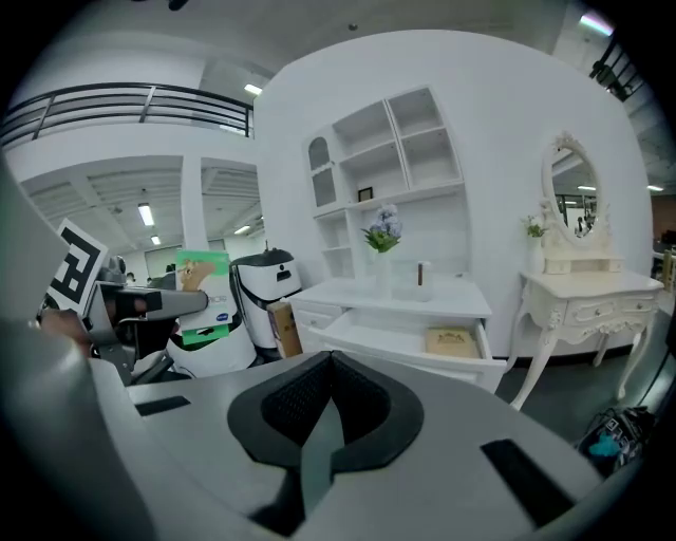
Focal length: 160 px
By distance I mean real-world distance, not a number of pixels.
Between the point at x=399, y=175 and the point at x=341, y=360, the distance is 122.1 cm.
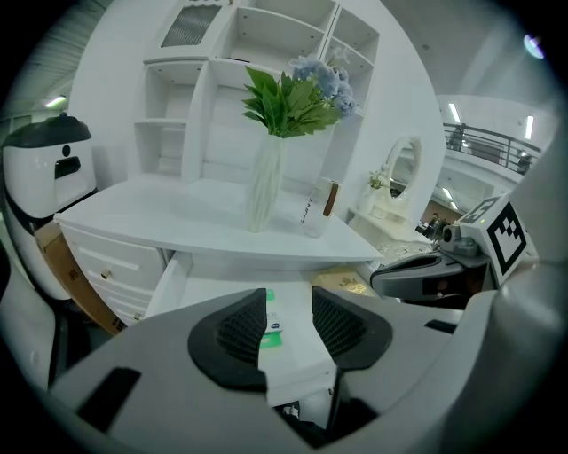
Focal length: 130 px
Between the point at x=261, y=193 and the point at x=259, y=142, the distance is 55.8 cm.
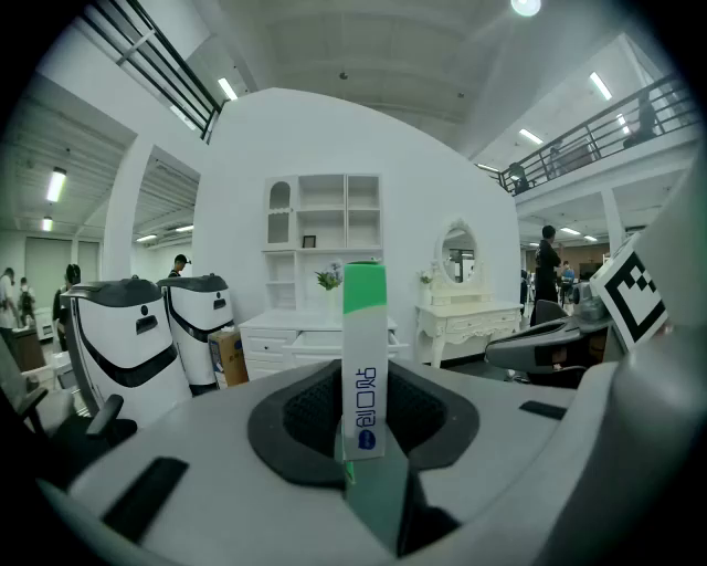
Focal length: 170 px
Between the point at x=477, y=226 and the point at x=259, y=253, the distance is 235.3 cm.
